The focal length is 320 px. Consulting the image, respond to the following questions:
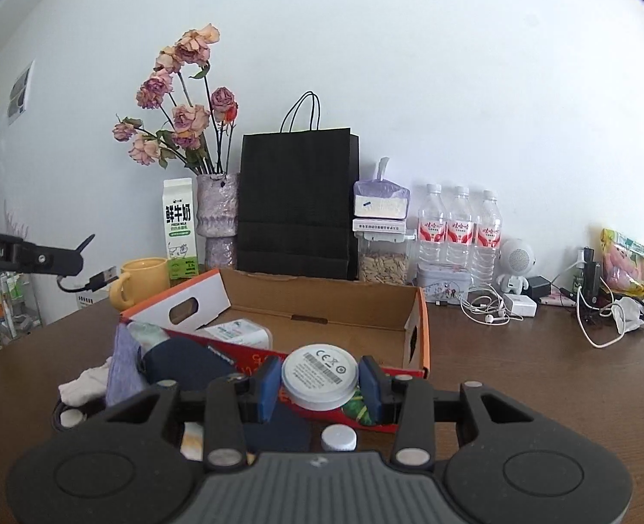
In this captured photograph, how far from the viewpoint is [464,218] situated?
2.072 ft

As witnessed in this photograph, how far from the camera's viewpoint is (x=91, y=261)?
3.438 feet

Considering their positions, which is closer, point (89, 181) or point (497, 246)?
point (497, 246)

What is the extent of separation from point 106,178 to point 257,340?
3.293ft

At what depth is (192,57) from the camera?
1.516 feet

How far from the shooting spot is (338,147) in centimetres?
60.0

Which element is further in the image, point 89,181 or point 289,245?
point 89,181

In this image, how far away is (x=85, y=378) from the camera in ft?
0.826

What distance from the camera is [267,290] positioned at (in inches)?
19.85

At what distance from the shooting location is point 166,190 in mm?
669

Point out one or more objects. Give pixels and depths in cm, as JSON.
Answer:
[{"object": "round white puck", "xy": [320, 375], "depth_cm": 13.0}, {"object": "bottle cap", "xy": [339, 436], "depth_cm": 23.6}, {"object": "dark pouch", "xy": [186, 362], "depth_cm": 21.2}]

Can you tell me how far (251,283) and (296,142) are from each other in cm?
31.8

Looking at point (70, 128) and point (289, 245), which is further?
point (70, 128)

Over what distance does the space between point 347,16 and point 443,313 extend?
2.402 feet

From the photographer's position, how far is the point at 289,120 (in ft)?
2.368

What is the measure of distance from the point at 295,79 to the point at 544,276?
2.523ft

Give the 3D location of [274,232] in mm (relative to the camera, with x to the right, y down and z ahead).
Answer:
(-102, -65, 681)

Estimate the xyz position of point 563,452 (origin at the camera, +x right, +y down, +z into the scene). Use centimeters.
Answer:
(5.1, 3.8, 4.3)
